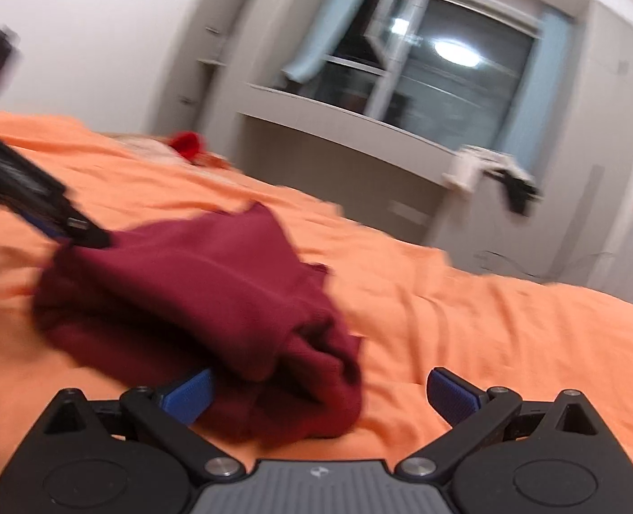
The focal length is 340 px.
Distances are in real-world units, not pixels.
The spot at (455, 230) and the spot at (243, 8) are 7.6ft apart.
The spot at (219, 200) has a depth from the camera of 2.0ft.
Comparing the spot at (455, 230) and the spot at (416, 241), the more distant object is the spot at (416, 241).
